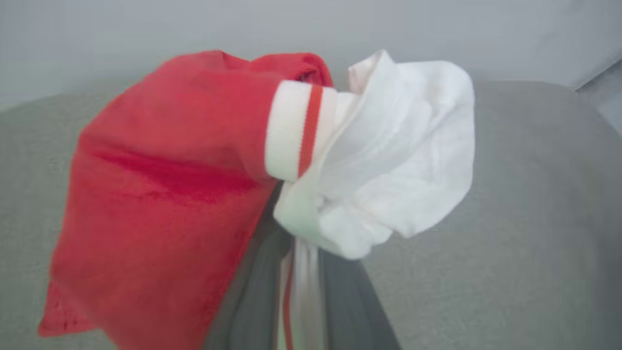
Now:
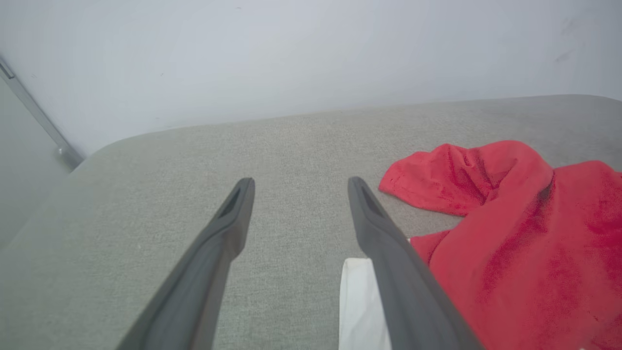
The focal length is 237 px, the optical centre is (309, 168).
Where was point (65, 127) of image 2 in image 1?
out of view
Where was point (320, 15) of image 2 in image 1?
out of view
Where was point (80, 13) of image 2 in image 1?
out of view
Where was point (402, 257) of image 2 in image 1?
moved
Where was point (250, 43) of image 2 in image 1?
out of view
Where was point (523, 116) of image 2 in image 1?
[557, 139]
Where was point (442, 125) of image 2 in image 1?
[492, 143]
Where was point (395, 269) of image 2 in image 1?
moved
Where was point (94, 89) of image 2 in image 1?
out of view
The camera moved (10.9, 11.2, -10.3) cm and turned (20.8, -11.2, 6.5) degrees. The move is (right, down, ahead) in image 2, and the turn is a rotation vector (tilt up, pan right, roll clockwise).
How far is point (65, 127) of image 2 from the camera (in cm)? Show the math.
Match in image 1: out of view, so can't triangulate
Estimated depth ≈ 59.6 cm
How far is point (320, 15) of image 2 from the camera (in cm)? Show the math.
Match in image 1: out of view, so can't triangulate
Estimated depth ≈ 49.7 cm
